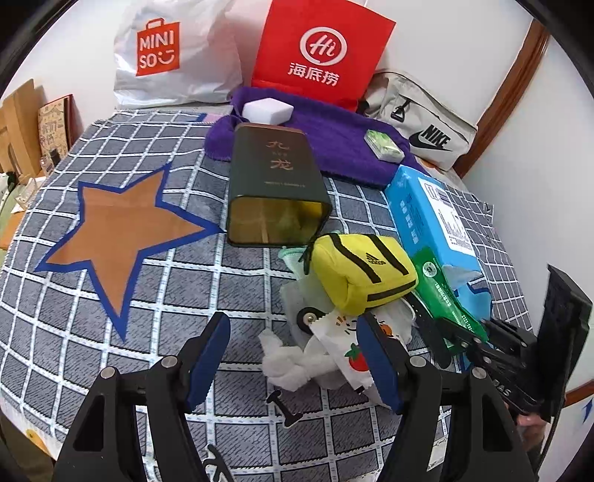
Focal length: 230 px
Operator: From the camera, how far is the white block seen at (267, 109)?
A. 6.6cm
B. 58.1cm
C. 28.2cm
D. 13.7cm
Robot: C. 28.2cm
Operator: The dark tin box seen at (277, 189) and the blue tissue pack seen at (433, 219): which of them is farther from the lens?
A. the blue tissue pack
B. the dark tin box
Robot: A. the blue tissue pack
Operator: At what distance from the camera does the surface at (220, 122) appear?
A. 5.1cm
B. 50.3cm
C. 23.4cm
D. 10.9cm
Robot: C. 23.4cm
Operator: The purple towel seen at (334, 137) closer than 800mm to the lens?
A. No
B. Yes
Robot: B. Yes
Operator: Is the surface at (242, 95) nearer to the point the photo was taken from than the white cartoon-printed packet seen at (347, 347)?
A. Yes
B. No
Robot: B. No
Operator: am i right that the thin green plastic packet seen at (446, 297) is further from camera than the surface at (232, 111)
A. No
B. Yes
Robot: A. No
